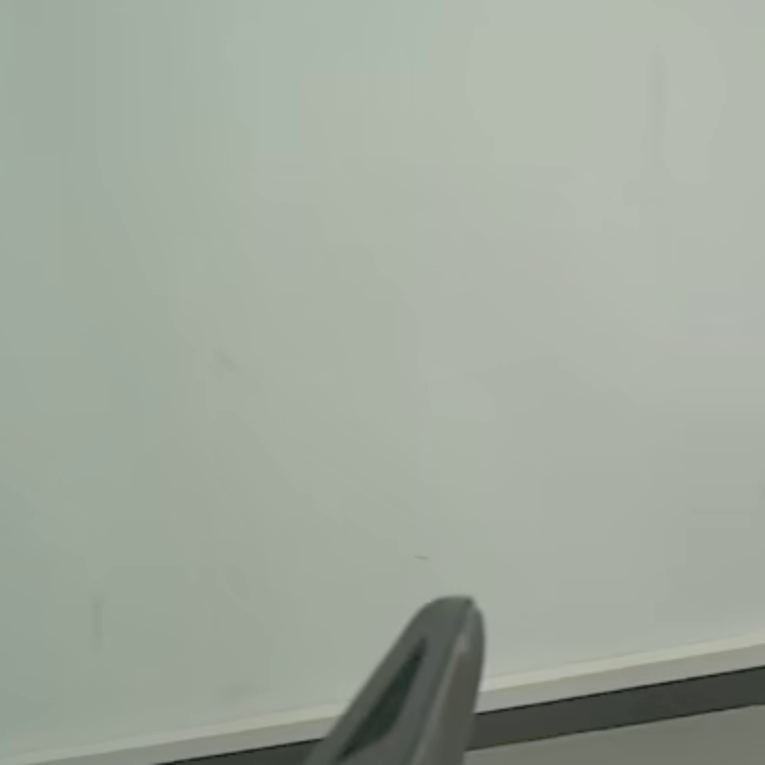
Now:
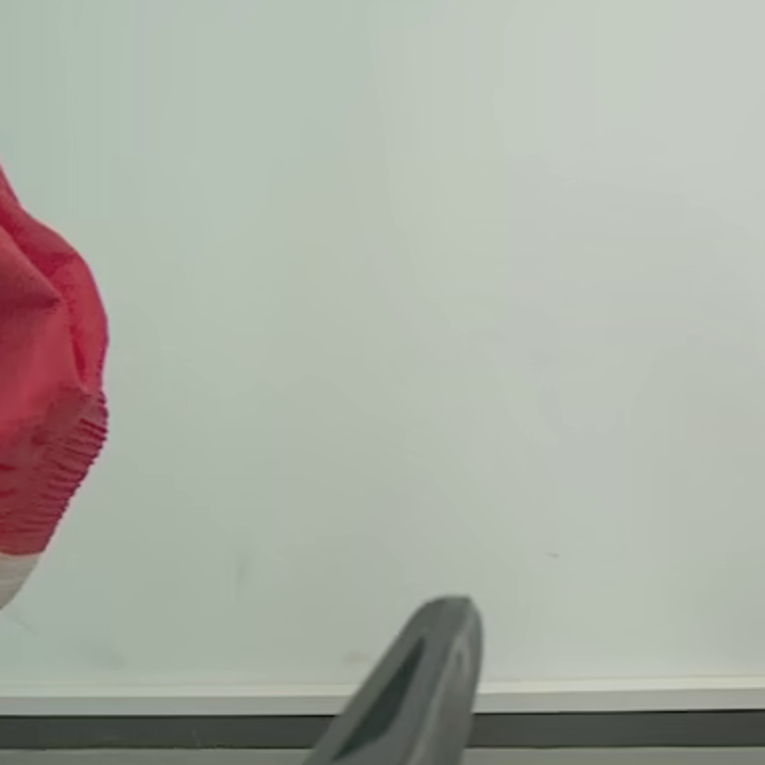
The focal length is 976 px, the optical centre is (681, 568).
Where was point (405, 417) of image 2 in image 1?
[239, 437]
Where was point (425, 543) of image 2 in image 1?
[286, 565]
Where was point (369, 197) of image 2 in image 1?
[154, 208]
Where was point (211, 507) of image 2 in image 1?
[51, 559]
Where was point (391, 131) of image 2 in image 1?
[164, 134]
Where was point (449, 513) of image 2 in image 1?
[305, 531]
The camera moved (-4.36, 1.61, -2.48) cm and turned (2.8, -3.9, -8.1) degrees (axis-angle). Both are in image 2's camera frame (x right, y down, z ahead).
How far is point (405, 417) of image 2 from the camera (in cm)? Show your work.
Match in image 1: (239, 437)
Lens distortion: small
With the camera's turn undone = (239, 437) rotated by (-2.8, 3.9, 8.1) degrees = (338, 434)
Shift in x = 338 - 405 = -67 px
Pixels from centre = 338 - 681 = -343 px
Depth = (focal length * move right - pixels from centre * move ahead) / shift = (976 * (-4.36) - (-343) * (-2.48)) / (-67) = (-4255.36 - 850.64) / (-67) = -5106 / (-67) = 76.2 cm
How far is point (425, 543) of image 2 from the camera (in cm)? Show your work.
Match in image 1: (286, 565)
Lens distortion: small
With the camera's turn undone = (286, 565) rotated by (-2.8, 3.9, 8.1) degrees = (362, 562)
Shift in x = 362 - 425 = -63 px
Pixels from centre = 362 - 681 = -319 px
Depth = (focal length * move right - pixels from centre * move ahead) / shift = (976 * (-4.36) - (-319) * (-2.48)) / (-63) = (-4255.36 - 791.12) / (-63) = -5046.48 / (-63) = 80.1 cm
